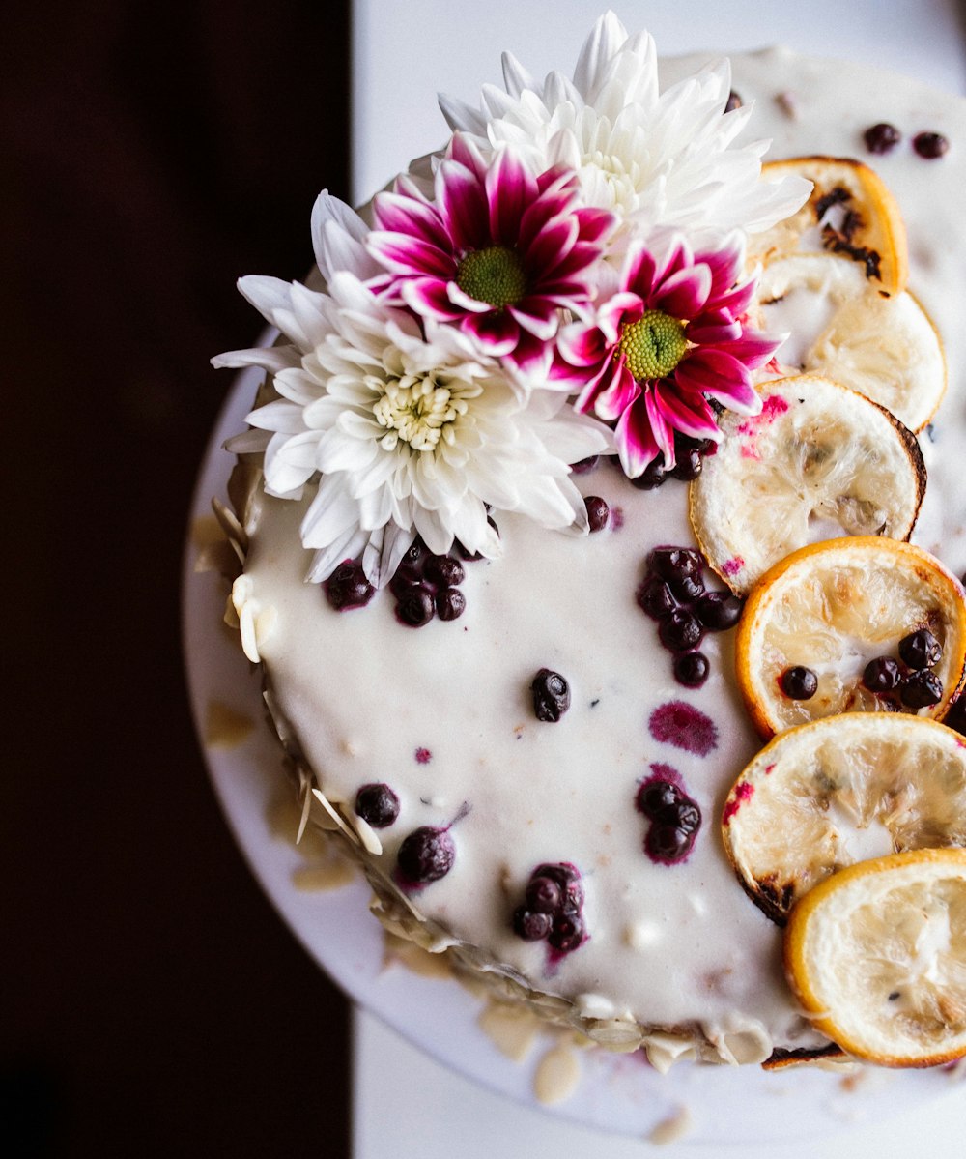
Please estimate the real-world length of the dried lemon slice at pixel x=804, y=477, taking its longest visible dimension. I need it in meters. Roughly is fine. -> 0.06
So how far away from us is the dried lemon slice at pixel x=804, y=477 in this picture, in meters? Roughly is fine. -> 0.44
